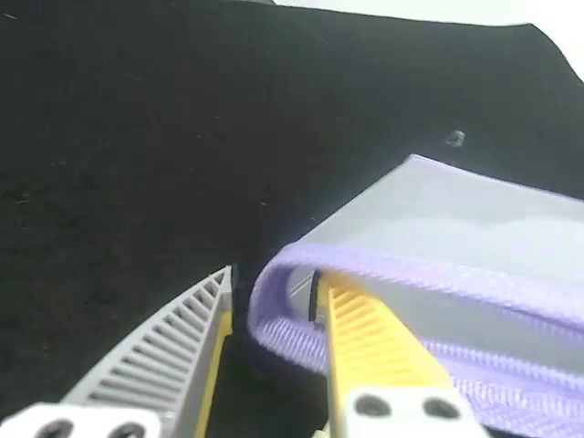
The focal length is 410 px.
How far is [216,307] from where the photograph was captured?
0.370 feet

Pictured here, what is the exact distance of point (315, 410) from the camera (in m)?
0.187

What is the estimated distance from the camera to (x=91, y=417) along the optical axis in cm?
7.0

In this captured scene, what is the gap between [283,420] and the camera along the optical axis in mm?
184

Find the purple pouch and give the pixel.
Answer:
[474,229]

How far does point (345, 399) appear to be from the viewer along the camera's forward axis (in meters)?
0.080

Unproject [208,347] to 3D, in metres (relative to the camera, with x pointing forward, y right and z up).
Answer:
(0.103, -0.018, -0.033)

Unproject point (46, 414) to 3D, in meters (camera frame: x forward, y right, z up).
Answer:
(0.070, -0.040, -0.034)

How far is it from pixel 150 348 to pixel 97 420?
0.024 metres

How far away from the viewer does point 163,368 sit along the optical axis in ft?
0.292

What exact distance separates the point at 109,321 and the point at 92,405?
0.119 m

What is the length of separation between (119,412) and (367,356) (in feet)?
0.173

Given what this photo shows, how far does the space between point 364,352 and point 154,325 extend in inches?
1.98

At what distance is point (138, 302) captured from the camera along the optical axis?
0.194m

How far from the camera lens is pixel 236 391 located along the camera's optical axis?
0.183 meters
